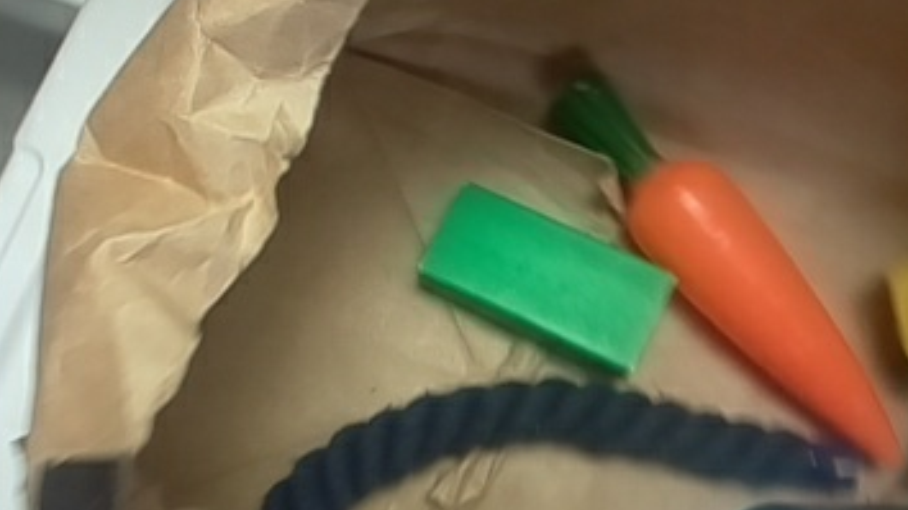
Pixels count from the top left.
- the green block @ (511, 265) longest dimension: 6 cm
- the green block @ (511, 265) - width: 3 cm
